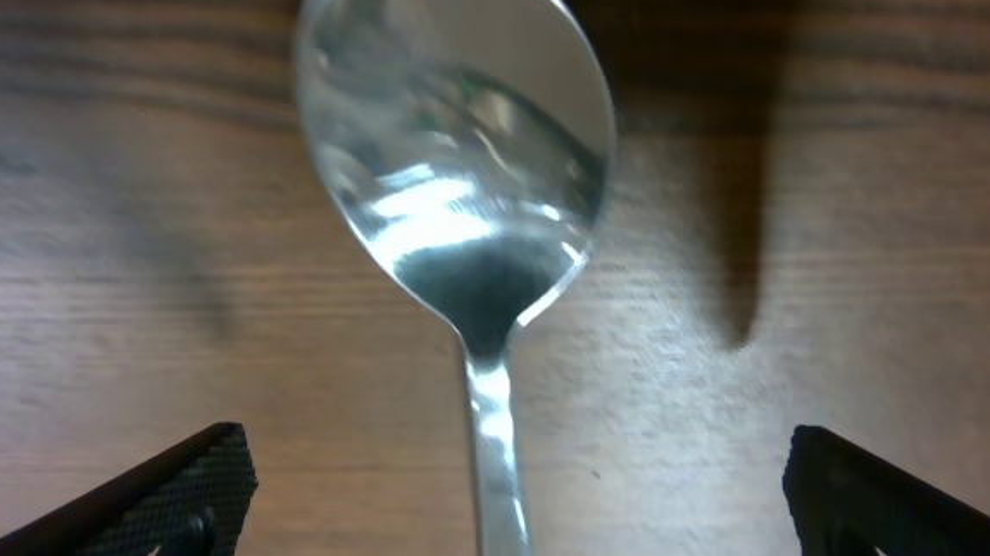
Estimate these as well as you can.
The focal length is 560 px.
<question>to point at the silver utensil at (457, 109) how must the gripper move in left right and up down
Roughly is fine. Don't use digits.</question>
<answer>Left: one centimetre, up: six centimetres</answer>
